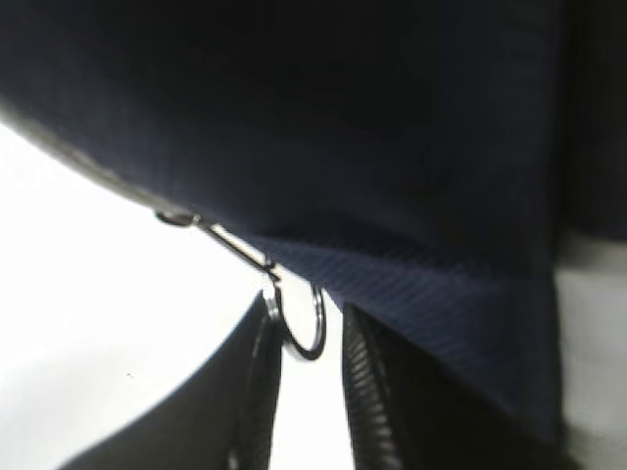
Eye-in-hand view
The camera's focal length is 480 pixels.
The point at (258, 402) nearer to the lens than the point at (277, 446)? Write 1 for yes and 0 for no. 1
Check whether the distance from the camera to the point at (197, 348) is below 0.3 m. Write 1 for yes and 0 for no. 1
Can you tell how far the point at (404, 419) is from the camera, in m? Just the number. 0.066
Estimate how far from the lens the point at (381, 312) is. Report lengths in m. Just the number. 0.098
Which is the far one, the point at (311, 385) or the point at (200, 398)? point at (311, 385)
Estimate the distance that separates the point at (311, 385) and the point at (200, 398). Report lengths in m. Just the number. 0.106
